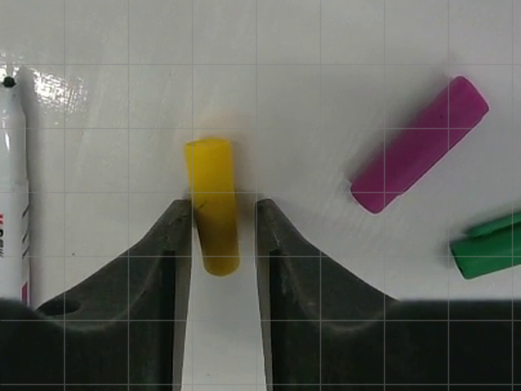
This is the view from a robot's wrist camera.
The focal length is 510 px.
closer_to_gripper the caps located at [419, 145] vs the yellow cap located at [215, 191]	yellow cap
